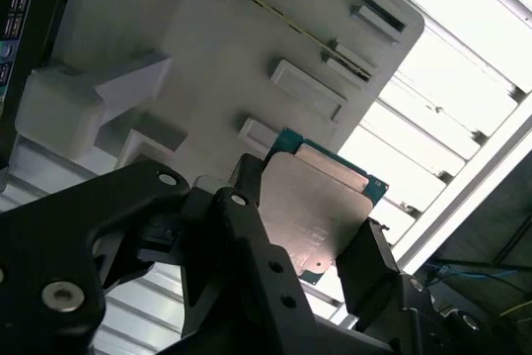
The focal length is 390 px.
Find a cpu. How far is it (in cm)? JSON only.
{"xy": [317, 211], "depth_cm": 14.2}
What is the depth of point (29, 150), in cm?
31.8
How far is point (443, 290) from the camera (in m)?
1.36
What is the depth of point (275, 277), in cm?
8.2
